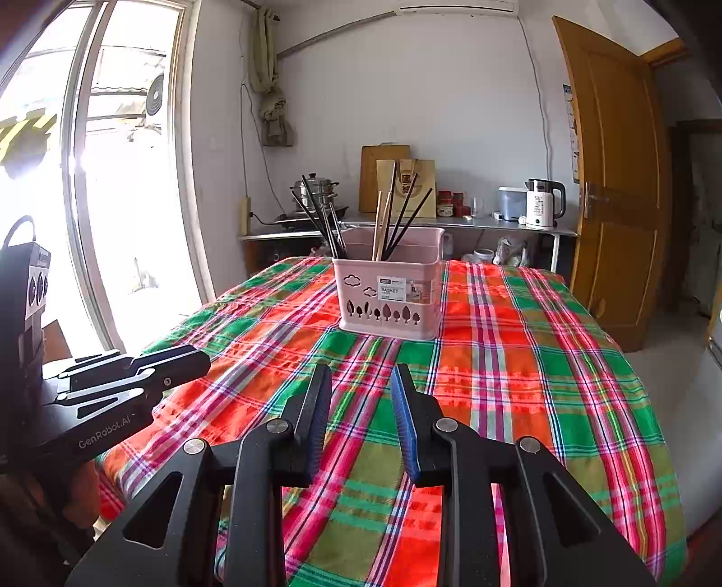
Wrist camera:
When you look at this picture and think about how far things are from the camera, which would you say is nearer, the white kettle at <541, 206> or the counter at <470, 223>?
the white kettle
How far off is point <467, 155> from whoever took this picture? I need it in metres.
about 1.42 metres
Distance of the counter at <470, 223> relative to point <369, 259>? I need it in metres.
about 1.04 metres
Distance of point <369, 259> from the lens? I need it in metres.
about 0.41 metres
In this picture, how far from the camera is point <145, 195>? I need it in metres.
about 2.24 metres
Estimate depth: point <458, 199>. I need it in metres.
about 1.52 metres
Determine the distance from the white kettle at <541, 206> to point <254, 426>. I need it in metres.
about 1.36 metres
